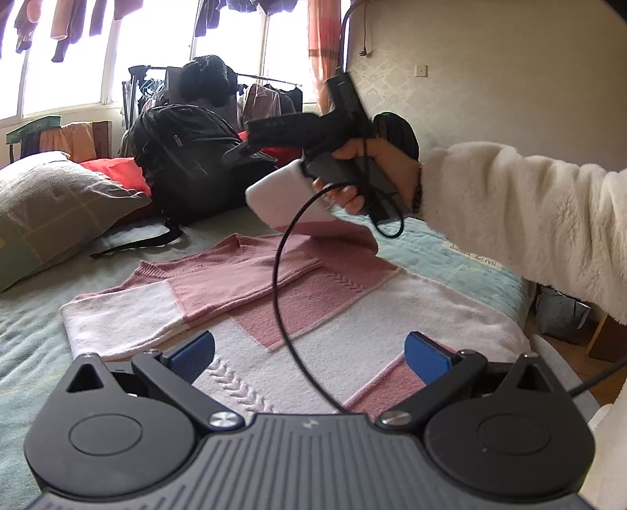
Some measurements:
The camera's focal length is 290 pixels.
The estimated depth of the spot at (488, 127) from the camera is 132 cm.
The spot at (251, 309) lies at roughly 34 cm from the camera.
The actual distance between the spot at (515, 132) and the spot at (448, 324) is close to 155 cm.
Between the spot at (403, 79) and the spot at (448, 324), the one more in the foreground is the spot at (448, 324).
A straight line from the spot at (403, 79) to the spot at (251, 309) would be 190 cm long.
